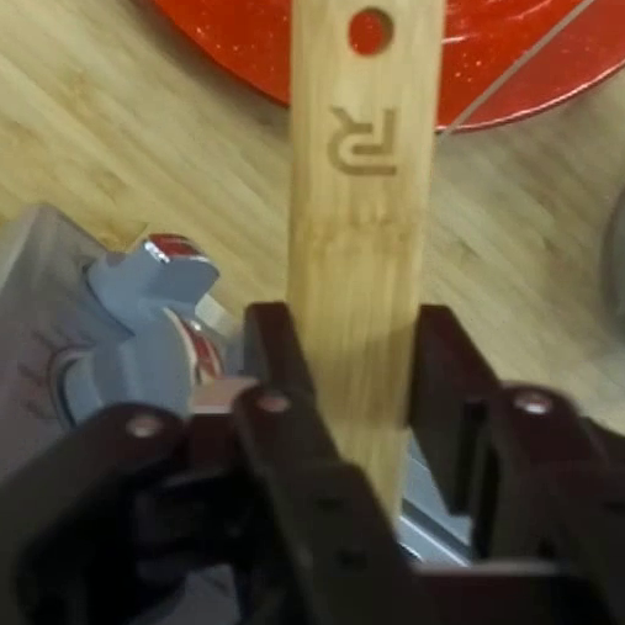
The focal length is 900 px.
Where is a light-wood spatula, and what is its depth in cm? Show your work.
Position in the image: (367, 141)
Edges: (288, 218), (425, 226)
Span in the image = √((425 - 288)² + (226 - 218)²) = 137 px
Actual span ≈ 2.3 cm
Distance from the camera = focal length × actual span / span in the image = 900 × 2.3 / 137 = 15.1 cm
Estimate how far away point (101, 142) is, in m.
0.348
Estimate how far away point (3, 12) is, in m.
0.333
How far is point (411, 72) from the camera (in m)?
0.145
